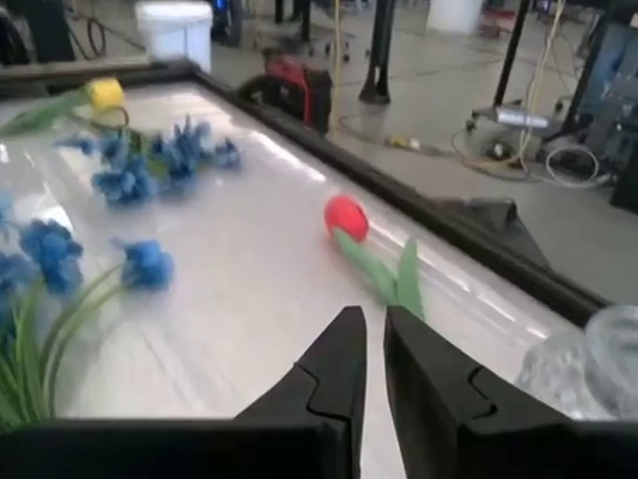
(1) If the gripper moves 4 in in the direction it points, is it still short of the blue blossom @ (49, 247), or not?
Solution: yes
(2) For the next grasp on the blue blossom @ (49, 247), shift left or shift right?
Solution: left
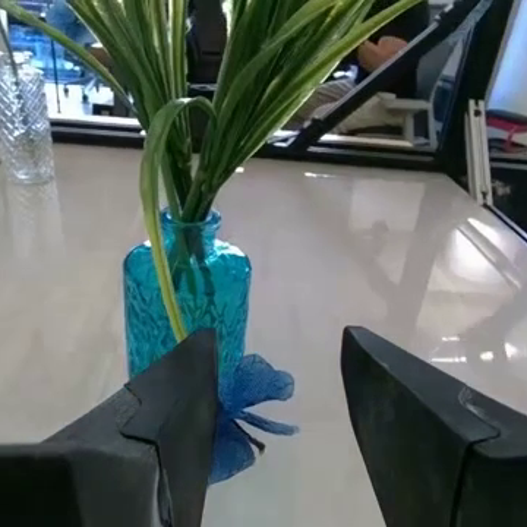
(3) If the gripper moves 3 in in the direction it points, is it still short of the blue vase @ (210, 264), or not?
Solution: yes
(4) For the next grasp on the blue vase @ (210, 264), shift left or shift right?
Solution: left
